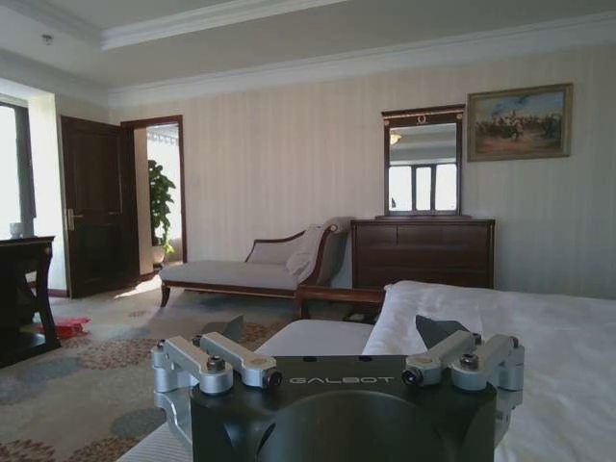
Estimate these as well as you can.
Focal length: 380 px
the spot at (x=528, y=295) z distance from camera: 149 cm
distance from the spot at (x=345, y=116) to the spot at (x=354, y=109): 12 cm
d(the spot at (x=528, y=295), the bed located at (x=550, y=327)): 41 cm
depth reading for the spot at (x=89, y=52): 358 cm
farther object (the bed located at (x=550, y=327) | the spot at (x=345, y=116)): The spot at (x=345, y=116)
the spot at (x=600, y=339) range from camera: 103 cm
